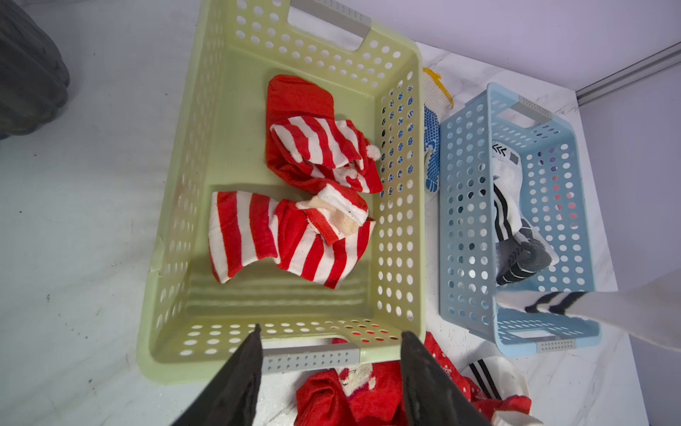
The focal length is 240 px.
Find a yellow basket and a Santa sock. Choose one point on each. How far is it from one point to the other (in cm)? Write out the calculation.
Yellow basket: pixel (199, 315), depth ≈ 21.8 cm
Santa sock: pixel (259, 228), depth ≈ 20.4 cm
Offset in the image plane ≈ 9.5 cm
Depth offset = 21.8 − 20.4 = 1.4 cm
Distance = √(offset in the image plane² + depth offset²) = √(9.5² + 1.4²) = 9.6 cm
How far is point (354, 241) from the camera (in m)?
0.27
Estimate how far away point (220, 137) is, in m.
0.25
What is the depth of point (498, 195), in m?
0.31
